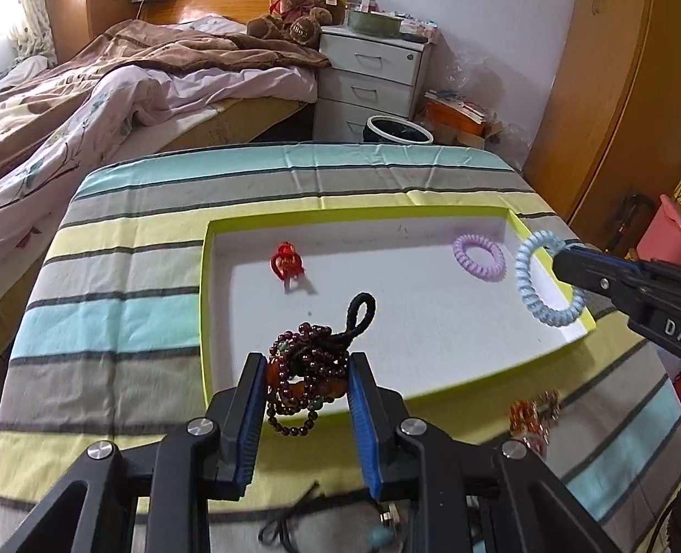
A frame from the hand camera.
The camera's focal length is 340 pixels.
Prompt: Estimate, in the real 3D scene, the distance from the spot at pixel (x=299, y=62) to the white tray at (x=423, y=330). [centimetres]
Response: around 116.0 centimeters

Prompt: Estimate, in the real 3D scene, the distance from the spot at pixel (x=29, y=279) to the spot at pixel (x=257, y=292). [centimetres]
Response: around 53.5 centimeters

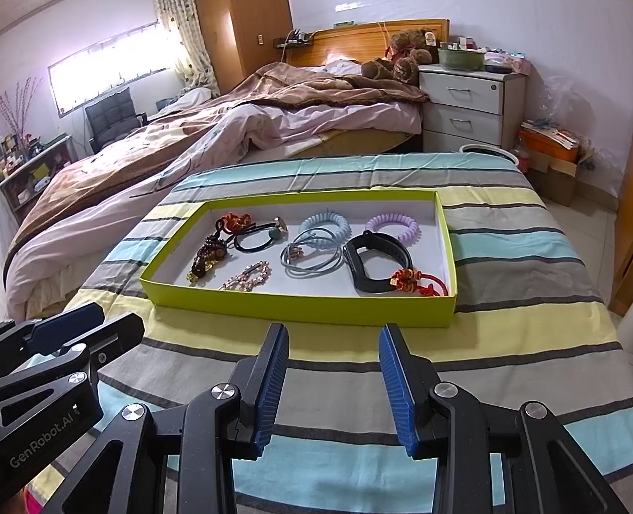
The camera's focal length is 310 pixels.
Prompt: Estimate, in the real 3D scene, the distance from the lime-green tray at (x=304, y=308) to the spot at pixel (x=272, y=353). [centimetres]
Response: around 12.4 centimeters

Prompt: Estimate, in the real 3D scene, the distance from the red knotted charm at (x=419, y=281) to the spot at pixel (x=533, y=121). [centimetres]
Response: around 146.9 centimeters

